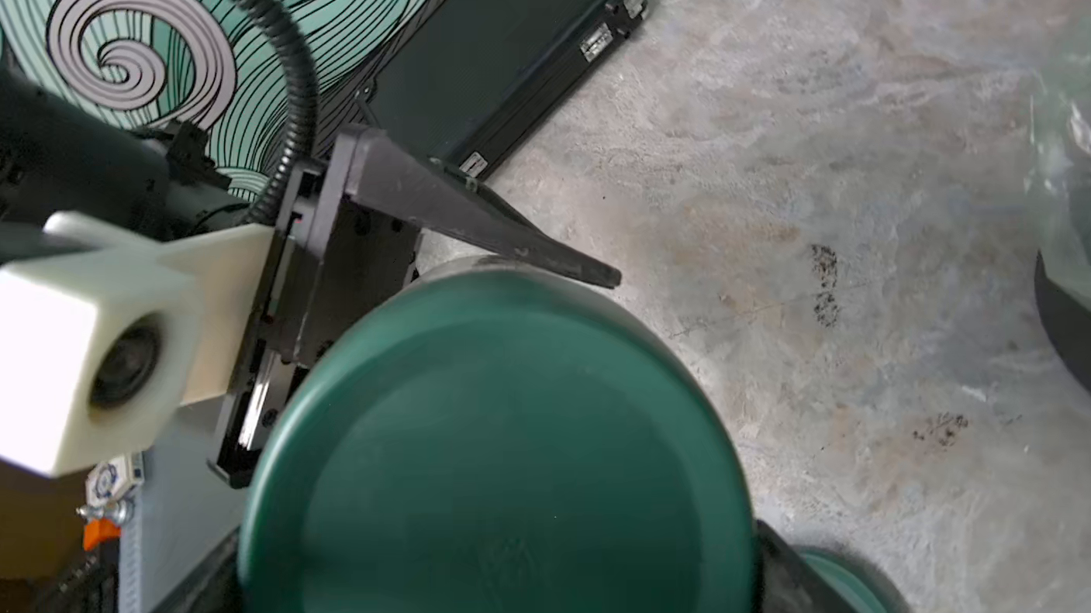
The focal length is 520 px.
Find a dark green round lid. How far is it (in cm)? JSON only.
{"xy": [501, 551], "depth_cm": 8.2}
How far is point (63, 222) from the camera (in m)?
0.11
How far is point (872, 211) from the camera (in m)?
0.36
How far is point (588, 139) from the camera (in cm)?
50.7
